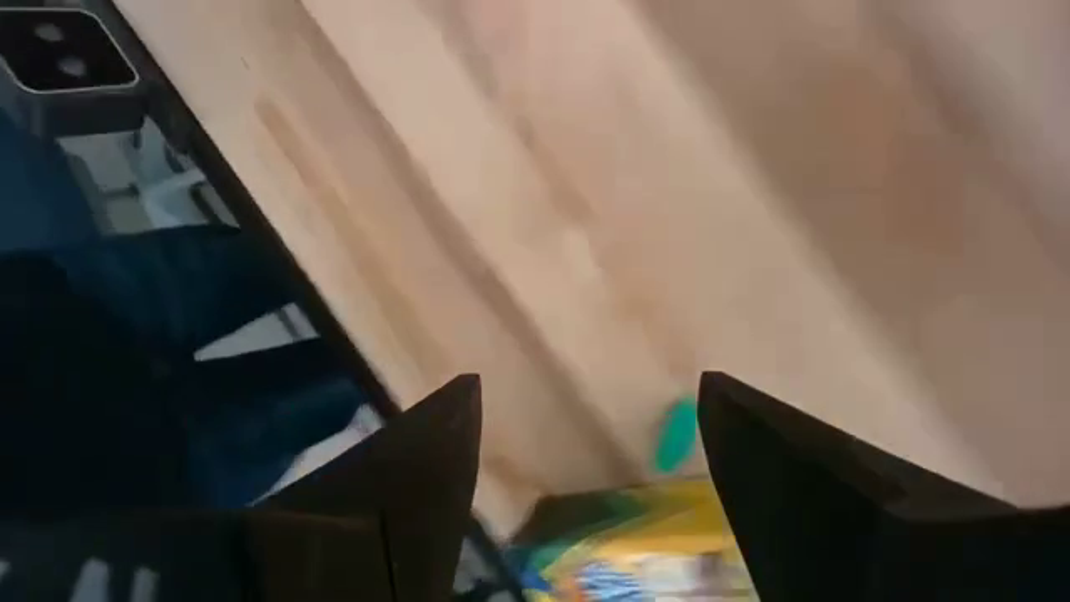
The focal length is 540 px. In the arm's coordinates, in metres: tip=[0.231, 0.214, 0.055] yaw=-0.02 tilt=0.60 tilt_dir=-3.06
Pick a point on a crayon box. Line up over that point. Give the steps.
Crayon box: pixel (652, 535)
Going straight down, the gripper lands at: (697, 298)
Error right in the image ~ 0.000 m
Error up in the image ~ -0.080 m
Image right, in the arm's axes = (cos(yaw), sin(yaw)) = (cos(-0.02), sin(-0.02)) = (1.000, -0.020)
Image up, in the arm's axes = (-sin(yaw), cos(yaw)) = (0.020, 1.000)
Move = error right * image right + error up * image up = 0.000 * (1.000, -0.020) + (-0.080) * (0.020, 1.000) = (-0.002, -0.080) m
Goal = tip + move = (0.231, 0.214) + (-0.002, -0.080) = (0.229, 0.134) m
Distance to move = sqrt((-0.002)**2 + (-0.080)**2) = 0.080 m
Lined up before the move (within 0.02 m)? 0.080 >= 0.02, so no
